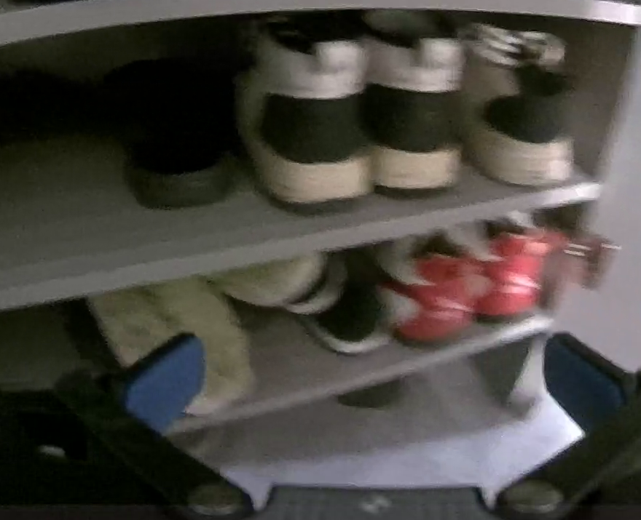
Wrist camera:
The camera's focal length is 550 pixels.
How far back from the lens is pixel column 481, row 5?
Approximately 0.322 meters.
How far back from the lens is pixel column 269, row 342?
Approximately 0.557 meters.
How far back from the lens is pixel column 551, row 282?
Approximately 0.577 meters.
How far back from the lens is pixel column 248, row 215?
Approximately 0.413 meters.
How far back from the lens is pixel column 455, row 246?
Approximately 0.524 meters.
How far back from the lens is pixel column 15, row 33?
Approximately 0.239 meters.
